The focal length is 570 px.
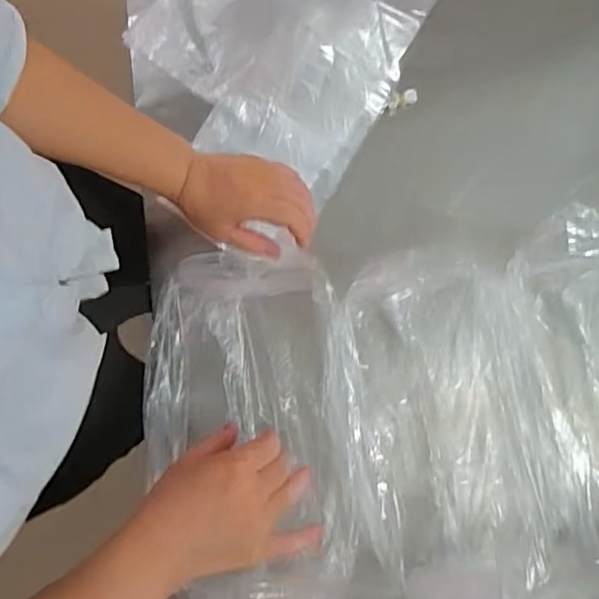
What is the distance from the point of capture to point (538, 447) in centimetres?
63.2

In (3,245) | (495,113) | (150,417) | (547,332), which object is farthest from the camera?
(495,113)

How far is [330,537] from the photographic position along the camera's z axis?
0.588 m

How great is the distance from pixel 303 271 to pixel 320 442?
18.1 cm

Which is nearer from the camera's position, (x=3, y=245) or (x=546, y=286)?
(x=3, y=245)

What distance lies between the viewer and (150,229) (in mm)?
770

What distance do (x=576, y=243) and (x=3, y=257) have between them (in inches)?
18.28

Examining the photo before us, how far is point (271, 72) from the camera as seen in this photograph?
63.3cm

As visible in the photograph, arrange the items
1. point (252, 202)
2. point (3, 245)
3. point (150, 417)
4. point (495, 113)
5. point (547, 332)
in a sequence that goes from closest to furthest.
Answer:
point (3, 245) < point (252, 202) < point (150, 417) < point (547, 332) < point (495, 113)

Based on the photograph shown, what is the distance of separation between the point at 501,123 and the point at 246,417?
47.6 cm

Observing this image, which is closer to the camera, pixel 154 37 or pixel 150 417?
pixel 150 417

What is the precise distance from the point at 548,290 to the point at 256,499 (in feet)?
1.336

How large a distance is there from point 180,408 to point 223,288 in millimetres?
131

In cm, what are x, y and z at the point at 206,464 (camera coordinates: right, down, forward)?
(-6.9, 12.3, 44.4)

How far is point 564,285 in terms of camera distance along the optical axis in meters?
0.639

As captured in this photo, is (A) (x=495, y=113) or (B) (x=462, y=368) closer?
(B) (x=462, y=368)

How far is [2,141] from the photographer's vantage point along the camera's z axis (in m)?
0.336

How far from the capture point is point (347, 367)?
578mm

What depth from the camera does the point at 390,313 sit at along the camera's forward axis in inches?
24.72

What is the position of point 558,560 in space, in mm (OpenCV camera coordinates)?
(276, 274, 625)

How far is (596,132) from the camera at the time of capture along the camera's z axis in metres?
0.670

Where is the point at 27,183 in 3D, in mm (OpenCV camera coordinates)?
(-164, -70, 342)

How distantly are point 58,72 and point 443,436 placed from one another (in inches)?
19.81
